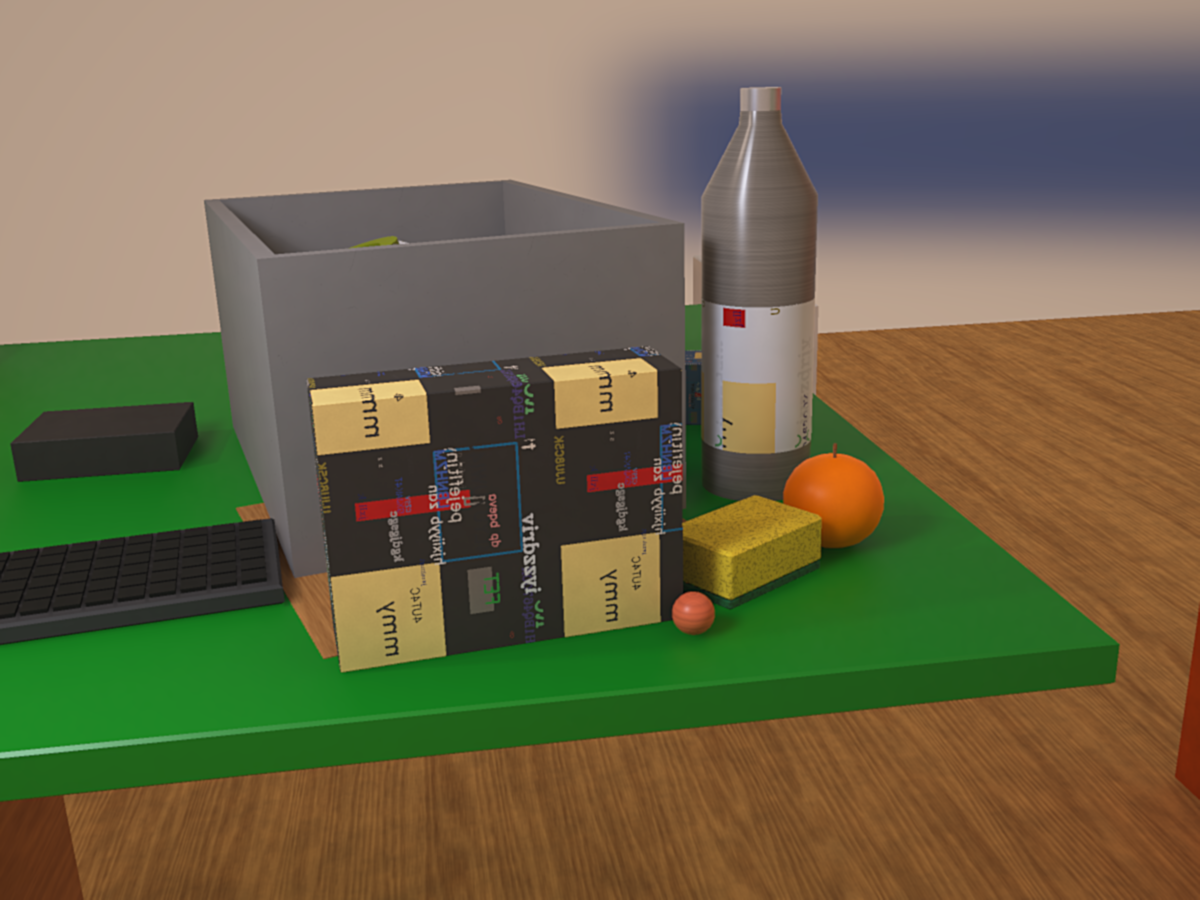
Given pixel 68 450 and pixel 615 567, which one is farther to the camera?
pixel 68 450

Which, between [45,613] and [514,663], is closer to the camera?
[514,663]

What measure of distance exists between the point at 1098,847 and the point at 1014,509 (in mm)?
1591

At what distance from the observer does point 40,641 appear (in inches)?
29.10

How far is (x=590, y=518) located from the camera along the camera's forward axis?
70.3 centimetres

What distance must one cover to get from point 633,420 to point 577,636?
0.139 m

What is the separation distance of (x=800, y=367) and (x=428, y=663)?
383 millimetres

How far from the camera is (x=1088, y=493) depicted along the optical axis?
3.565m

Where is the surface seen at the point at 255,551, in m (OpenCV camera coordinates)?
(-0.238, 0.070, 0.821)

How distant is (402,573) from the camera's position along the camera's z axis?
680 millimetres

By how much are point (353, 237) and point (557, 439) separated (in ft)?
1.815

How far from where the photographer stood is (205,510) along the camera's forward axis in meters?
0.951

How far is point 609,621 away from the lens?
2.387 ft

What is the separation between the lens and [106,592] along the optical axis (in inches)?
30.06

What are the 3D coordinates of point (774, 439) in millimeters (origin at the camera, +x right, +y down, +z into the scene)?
(135, -8, 920)

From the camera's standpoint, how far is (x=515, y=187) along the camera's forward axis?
1158 millimetres

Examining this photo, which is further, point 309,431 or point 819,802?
point 819,802
